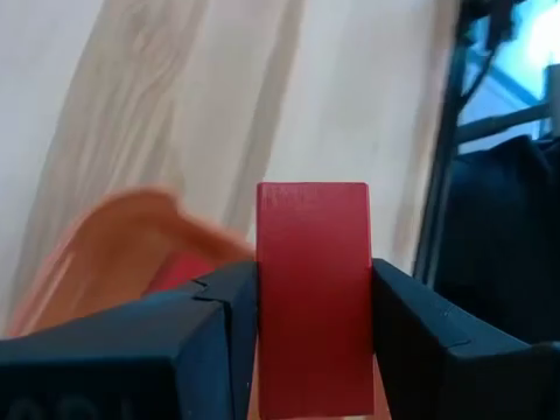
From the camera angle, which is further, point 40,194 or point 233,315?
point 40,194

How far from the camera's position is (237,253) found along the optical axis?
0.204m

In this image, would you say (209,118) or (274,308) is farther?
(209,118)

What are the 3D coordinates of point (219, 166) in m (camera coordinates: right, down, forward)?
(-0.033, -0.024, 0.208)

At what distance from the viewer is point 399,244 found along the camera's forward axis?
26.4 cm

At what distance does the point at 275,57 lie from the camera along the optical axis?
231mm

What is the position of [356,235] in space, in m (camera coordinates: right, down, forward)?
(0.020, 0.007, 0.098)

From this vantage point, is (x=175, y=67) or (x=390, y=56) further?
(x=390, y=56)

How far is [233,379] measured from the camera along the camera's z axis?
7.0 centimetres

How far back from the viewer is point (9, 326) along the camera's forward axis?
158 mm

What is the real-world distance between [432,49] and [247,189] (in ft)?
0.650

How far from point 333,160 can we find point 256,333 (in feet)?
0.554

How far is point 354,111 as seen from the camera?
0.839ft

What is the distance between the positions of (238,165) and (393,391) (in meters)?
0.154

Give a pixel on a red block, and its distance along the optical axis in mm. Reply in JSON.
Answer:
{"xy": [313, 274], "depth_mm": 96}

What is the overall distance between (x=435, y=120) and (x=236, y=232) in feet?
0.608

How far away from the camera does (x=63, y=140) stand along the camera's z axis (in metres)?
0.174

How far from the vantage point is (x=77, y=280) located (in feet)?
0.562
